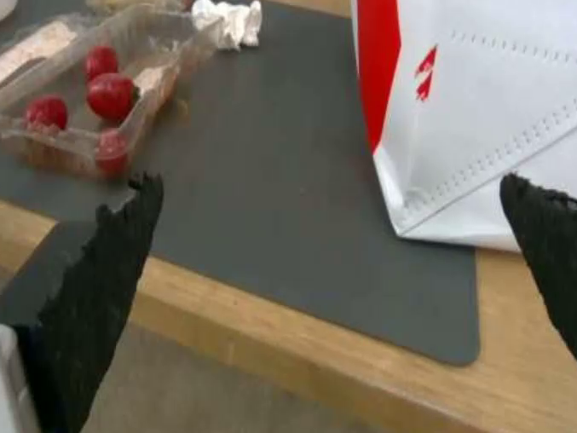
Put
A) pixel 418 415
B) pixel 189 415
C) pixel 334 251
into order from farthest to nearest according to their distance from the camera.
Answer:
pixel 189 415 > pixel 334 251 > pixel 418 415

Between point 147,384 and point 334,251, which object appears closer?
point 334,251

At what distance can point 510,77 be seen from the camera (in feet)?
0.665

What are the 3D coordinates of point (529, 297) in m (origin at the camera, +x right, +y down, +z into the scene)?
(0.137, 0.034, 0.232)

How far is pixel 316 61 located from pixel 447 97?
22.1 centimetres

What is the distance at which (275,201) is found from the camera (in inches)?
10.67

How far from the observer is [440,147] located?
226 mm

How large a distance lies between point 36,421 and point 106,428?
1070mm

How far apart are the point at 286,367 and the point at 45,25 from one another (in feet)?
1.187

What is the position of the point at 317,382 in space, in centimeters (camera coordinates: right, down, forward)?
(1.5, 6.0, 20.6)

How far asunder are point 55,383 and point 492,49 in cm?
20.7

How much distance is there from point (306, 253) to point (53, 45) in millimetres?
284

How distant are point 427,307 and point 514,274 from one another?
0.064 metres

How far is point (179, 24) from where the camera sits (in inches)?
16.00

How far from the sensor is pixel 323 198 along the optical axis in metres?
0.277

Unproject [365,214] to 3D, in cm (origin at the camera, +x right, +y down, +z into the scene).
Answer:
(5.0, -0.1, 26.9)

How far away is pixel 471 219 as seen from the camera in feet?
0.780

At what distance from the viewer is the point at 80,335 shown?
0.084m

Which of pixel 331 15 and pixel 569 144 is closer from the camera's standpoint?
pixel 569 144

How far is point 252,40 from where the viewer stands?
0.422 meters

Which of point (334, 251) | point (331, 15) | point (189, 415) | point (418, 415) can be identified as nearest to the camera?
point (418, 415)

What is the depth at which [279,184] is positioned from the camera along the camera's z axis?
283 mm

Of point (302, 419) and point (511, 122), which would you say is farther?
point (302, 419)
